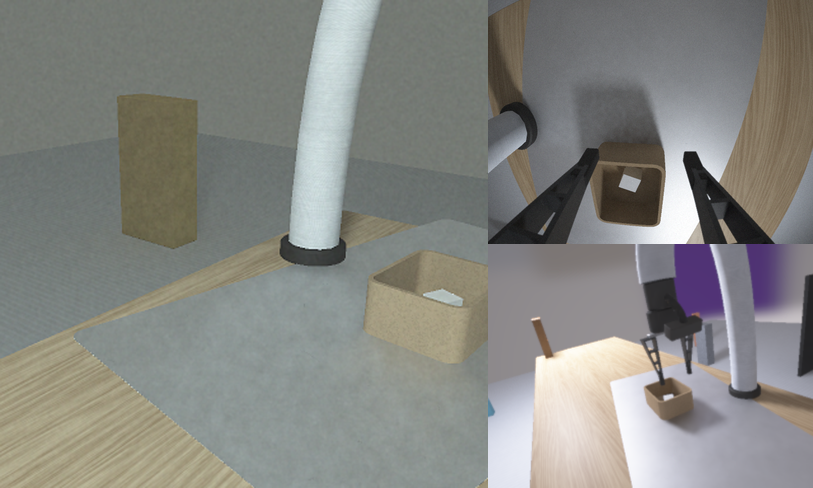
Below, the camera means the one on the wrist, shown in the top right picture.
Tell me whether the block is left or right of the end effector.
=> Left.
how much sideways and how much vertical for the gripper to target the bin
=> About 4.1 cm left and 18.6 cm down.
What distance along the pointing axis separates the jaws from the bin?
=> Looks like 13.9 cm.
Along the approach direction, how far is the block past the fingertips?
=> 11.0 cm or so.
